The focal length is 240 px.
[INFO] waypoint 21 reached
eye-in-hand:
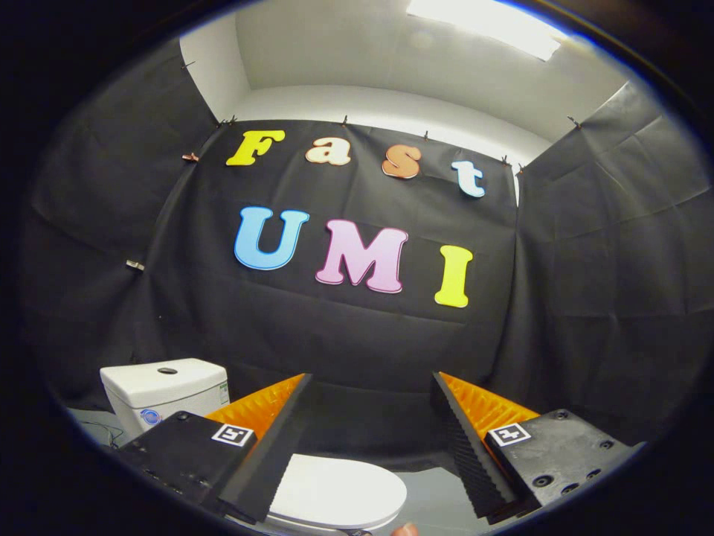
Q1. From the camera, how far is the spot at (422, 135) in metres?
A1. 1.186

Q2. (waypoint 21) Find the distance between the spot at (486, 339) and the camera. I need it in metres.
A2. 0.908

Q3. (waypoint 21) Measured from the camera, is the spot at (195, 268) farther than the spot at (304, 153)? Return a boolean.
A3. false

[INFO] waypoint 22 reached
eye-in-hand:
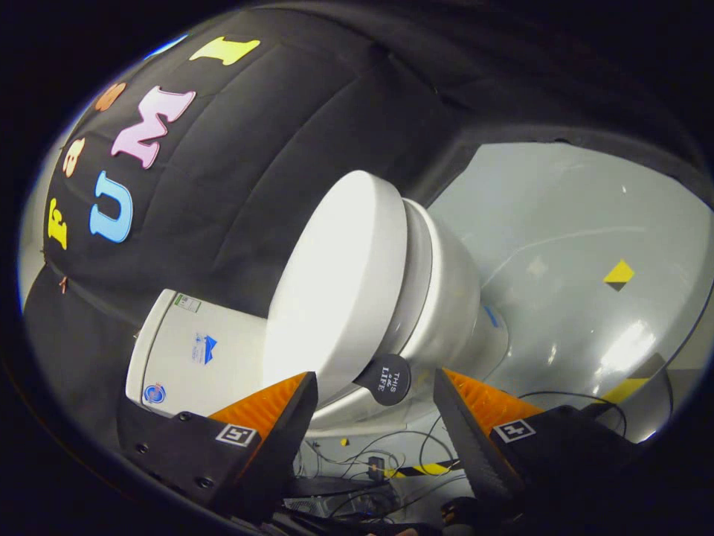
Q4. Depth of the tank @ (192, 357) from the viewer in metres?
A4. 0.386

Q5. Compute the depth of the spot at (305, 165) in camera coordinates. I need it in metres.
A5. 0.805

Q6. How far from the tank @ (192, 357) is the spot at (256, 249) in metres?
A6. 0.633

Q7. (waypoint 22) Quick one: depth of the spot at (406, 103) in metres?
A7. 0.748

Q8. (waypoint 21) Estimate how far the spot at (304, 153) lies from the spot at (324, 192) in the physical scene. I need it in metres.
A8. 0.315

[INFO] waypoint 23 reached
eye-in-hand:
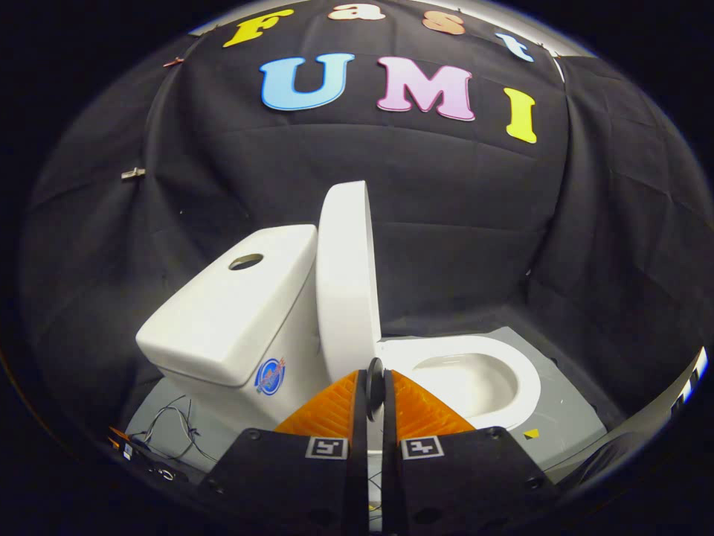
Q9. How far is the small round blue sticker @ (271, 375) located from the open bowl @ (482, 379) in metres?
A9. 0.617

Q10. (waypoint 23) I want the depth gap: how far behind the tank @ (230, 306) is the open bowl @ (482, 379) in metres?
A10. 0.331

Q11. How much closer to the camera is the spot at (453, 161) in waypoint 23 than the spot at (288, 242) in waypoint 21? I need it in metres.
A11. 0.250

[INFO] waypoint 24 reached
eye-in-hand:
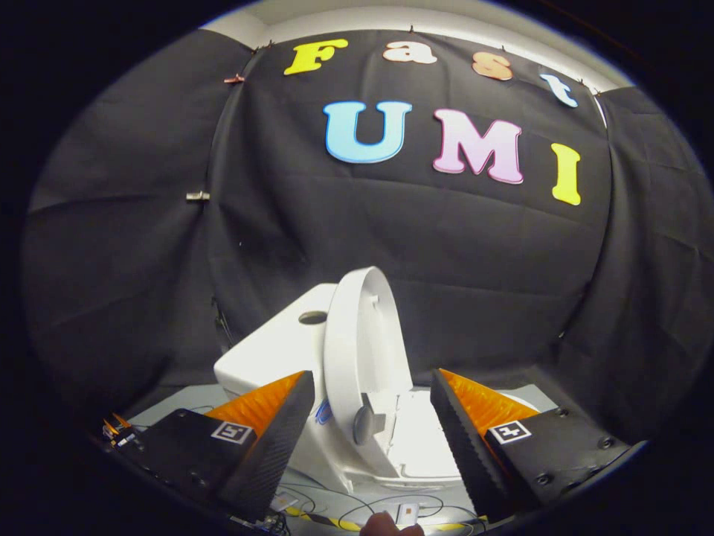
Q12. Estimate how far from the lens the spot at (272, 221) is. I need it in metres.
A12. 0.916

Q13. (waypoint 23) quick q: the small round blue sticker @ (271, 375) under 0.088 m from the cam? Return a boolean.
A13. false

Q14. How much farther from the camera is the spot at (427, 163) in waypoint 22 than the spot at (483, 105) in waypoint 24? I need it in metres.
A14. 0.354

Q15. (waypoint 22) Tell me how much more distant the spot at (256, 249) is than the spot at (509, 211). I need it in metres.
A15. 0.344

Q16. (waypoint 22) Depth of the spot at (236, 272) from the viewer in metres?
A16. 0.955

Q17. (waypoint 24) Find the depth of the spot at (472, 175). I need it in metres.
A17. 0.727

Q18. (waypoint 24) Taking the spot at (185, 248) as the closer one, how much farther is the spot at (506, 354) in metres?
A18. 0.153

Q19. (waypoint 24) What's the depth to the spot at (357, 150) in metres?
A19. 0.775

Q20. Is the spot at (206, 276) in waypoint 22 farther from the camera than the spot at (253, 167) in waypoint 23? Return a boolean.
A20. true

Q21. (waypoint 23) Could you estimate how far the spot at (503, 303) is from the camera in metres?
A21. 1.142

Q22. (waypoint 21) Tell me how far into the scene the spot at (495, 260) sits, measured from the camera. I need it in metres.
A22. 0.988

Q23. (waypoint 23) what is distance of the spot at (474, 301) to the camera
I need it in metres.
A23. 1.123

